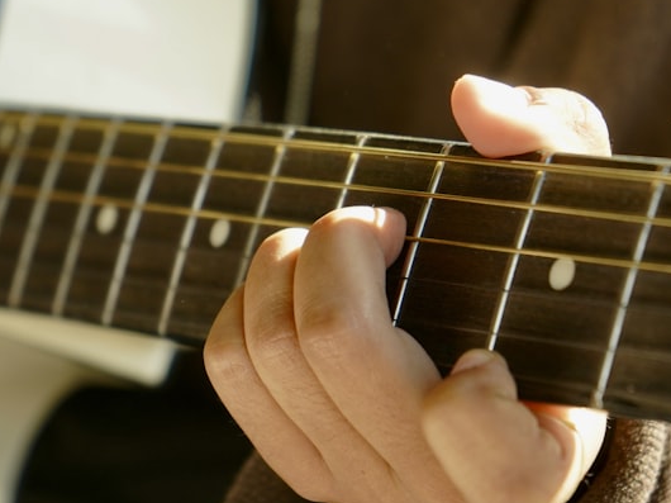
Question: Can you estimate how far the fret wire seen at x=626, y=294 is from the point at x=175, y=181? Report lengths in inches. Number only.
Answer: 4.6

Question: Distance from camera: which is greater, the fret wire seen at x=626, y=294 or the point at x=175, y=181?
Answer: point at x=175, y=181

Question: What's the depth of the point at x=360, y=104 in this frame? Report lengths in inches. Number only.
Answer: 18.9

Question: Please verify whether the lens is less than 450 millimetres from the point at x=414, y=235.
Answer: yes

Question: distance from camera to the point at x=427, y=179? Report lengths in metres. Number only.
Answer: 0.338

